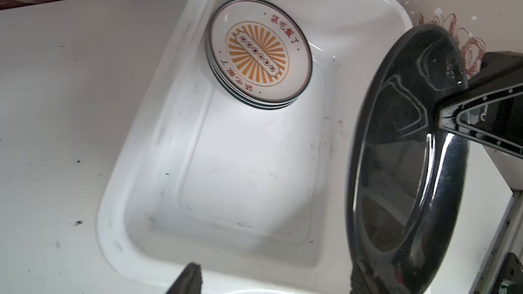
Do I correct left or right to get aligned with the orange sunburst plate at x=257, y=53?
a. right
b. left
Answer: b.
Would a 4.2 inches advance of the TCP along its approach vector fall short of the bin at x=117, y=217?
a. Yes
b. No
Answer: b.
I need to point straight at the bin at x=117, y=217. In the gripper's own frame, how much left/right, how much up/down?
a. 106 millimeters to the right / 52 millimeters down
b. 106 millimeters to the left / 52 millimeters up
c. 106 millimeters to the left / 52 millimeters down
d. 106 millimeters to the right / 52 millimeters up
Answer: c.
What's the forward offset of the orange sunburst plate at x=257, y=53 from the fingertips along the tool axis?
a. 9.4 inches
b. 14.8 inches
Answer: b.
